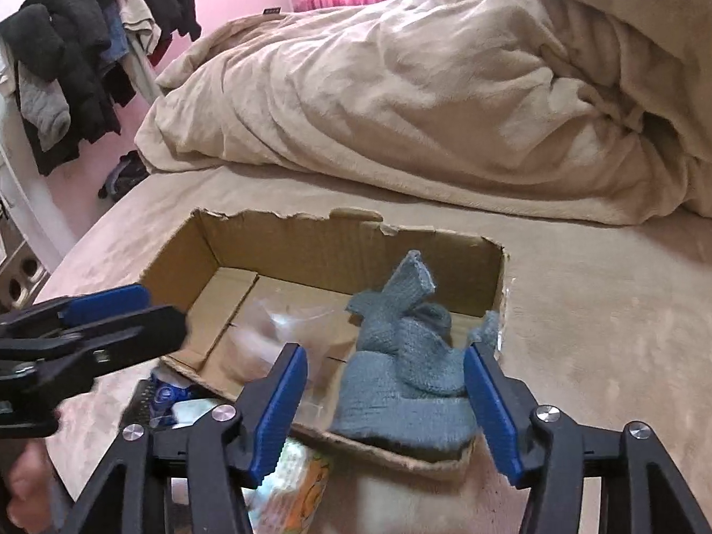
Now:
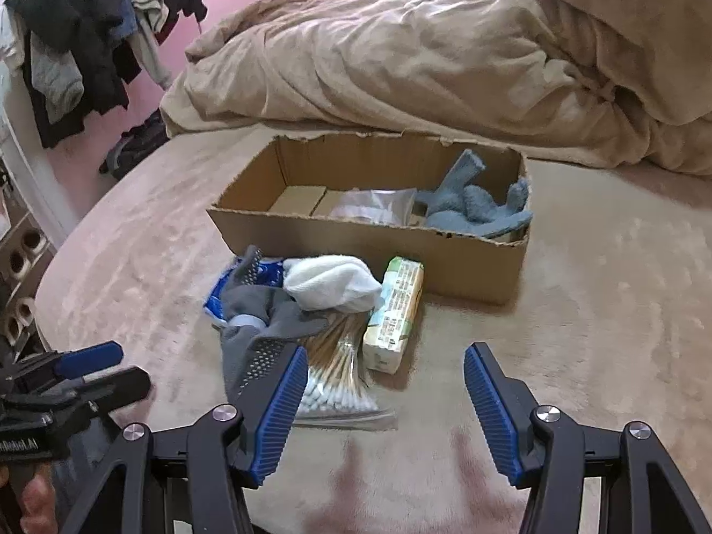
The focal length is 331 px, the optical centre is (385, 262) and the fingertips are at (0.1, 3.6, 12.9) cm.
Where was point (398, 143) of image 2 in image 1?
[327, 228]
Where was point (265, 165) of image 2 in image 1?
[186, 245]
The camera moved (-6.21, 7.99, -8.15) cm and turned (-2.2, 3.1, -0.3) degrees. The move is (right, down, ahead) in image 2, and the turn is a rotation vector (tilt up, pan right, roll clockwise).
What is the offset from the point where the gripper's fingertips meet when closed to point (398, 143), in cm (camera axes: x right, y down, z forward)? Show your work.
Match in image 1: (327, 228)
Lens distortion: small
With the camera's turn undone = (327, 228) rotated by (2.2, -3.1, 0.3) degrees = (308, 214)
Shift in x = 308 − 398 = -90 px
Pixels from centre = 308 − 385 = -77 px
Depth = (focal length × move right − pixels from centre × move ahead) / shift = (331 × (-6.21) − (-77) × (-8.15)) / (-90) = (-2055.51 − 627.55) / (-90) = -2683.06 / (-90) = 29.8 cm
Right of the camera ≈ 1.2 cm
Down from the camera ≈ -11.3 cm
From the fingertips = (right, down, depth) − fingertips = (1.2, -11.3, 29.8) − (0.1, 3.6, 12.9) = (1.1, -14.9, 16.9) cm
Would closing now pinch that exact spot? no
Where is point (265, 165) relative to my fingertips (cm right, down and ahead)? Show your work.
Match in image 1: (186, 245)
Lens distortion: too large to triangulate
Estimated depth ≈ 31.8 cm
Right of the camera ≈ -12.4 cm
Down from the camera ≈ -10.1 cm
From the fingertips = (right, down, depth) − fingertips = (-12.4, -10.1, 31.8) − (0.1, 3.6, 12.9) = (-12.5, -13.7, 18.9) cm
Would closing now pinch that exact spot? no
